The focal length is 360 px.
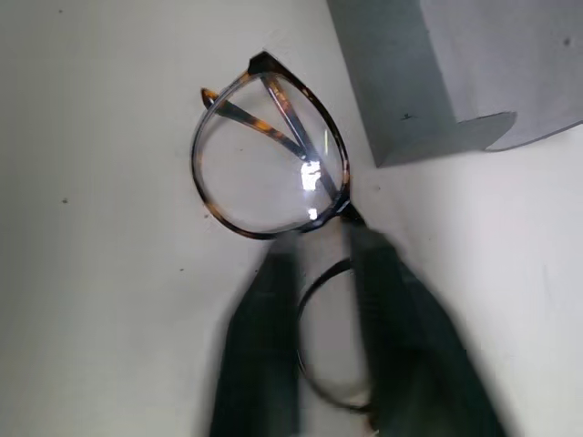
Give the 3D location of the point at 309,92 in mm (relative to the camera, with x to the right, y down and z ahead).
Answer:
(8, -43, 122)

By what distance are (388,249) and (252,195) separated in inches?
2.19

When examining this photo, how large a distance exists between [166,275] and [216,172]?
3.7 centimetres

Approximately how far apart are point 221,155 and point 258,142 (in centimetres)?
1.3

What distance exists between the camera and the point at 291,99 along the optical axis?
122mm

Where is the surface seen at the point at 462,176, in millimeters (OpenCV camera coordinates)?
(76, -18, 155)

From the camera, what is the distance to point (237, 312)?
7.5 centimetres

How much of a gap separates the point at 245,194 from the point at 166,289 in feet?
0.130

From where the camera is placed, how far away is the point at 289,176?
12.1 cm

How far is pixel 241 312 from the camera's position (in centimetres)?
7.3

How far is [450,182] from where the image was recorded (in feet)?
0.498

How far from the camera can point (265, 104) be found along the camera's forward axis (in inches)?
4.86

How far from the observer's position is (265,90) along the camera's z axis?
0.410ft

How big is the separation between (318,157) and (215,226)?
0.040 meters

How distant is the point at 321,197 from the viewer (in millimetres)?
116

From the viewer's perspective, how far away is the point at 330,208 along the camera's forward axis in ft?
0.376

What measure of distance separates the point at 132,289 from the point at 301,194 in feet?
0.196

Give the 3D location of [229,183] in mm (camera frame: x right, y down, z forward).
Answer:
(-19, -12, 122)

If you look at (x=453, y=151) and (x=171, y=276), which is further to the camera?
(x=453, y=151)
